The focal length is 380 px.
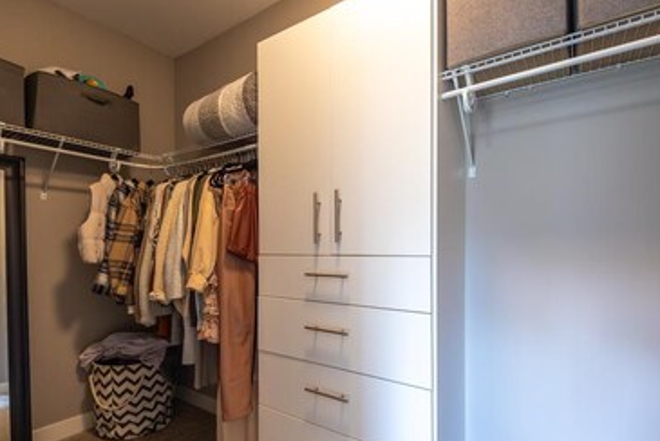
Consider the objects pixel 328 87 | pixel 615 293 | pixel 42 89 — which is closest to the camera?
pixel 615 293

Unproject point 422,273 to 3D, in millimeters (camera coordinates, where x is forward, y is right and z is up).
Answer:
(1201, 300, -181)

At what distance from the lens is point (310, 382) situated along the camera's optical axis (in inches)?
56.9

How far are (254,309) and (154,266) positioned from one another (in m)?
0.57

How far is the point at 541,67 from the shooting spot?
1.18 metres

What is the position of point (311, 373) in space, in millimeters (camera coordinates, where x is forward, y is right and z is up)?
(1443, -64, -609)

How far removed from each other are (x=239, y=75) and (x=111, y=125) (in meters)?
0.79

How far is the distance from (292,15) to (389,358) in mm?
1885

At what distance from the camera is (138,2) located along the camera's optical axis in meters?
2.30

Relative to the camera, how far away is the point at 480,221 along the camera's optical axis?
1.46 meters

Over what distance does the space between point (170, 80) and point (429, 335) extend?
8.42ft

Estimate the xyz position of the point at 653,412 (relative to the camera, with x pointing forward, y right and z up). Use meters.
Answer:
(1.10, 1.01, -0.61)

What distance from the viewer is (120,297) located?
6.62ft

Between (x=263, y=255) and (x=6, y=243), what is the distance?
1.39 meters

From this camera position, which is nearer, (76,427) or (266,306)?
(266,306)

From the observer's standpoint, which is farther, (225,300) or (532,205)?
(225,300)

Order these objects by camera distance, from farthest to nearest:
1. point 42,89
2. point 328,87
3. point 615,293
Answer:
point 42,89 → point 328,87 → point 615,293

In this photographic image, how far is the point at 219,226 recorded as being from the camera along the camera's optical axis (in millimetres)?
1725

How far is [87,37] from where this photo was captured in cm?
244

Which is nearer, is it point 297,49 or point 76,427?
point 297,49

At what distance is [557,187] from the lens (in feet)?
4.35

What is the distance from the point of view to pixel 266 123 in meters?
1.67

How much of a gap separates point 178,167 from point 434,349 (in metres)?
2.13
